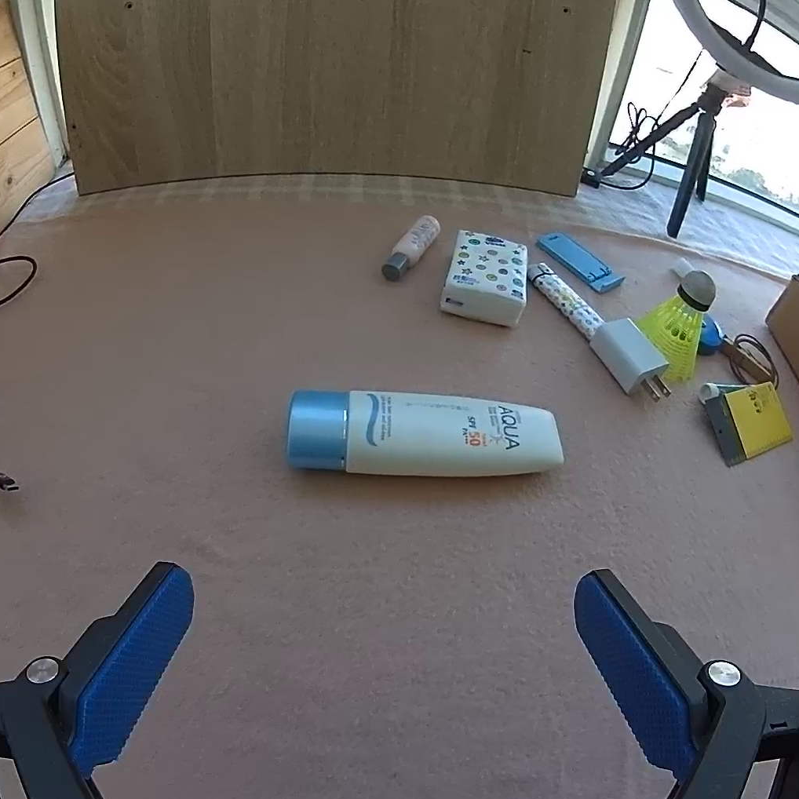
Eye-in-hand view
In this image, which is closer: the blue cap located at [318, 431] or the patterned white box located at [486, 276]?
the blue cap
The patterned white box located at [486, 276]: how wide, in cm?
approximately 5.9 centimeters
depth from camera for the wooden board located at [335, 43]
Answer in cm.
approximately 36.4 centimeters
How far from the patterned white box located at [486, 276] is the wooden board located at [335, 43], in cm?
approximately 29.8 centimeters
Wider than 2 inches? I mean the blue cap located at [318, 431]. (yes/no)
no
